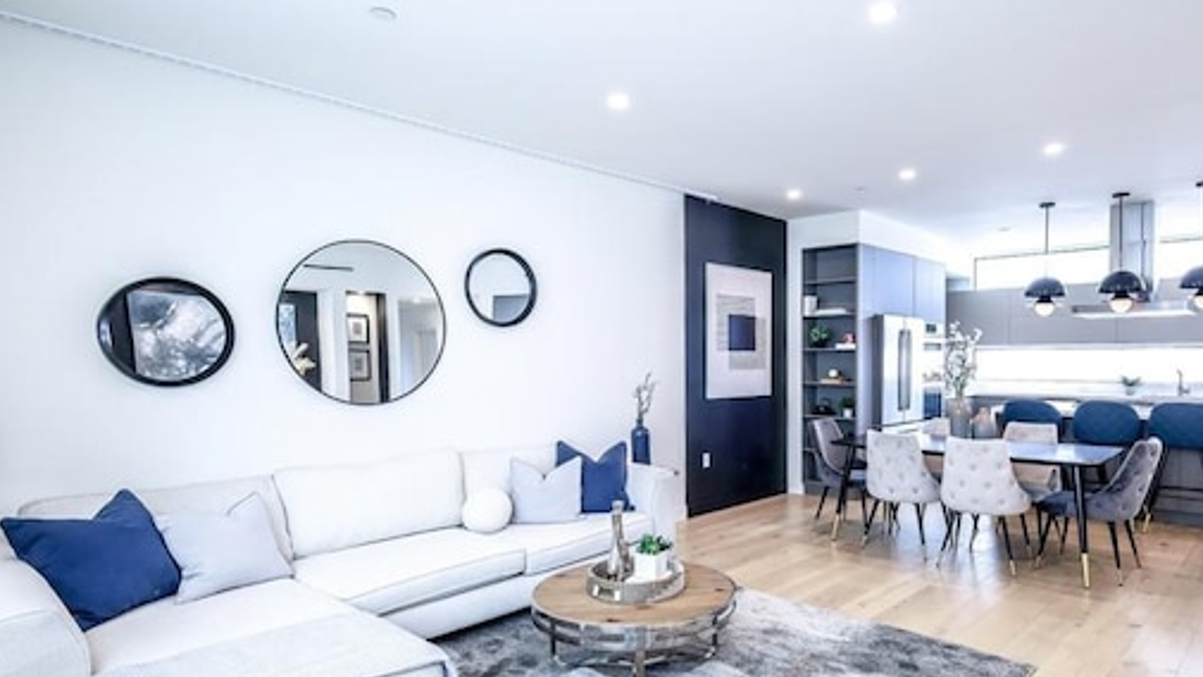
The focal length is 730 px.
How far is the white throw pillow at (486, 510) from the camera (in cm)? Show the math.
Opposite edges: (461, 510), (512, 510)
Physical size ≈ 27.9 cm
Size in the image = 512 − 461 = 51 px
Depth = focal length × physical size / size in the image = 730 × 27.9 / 51 = 399.4 cm
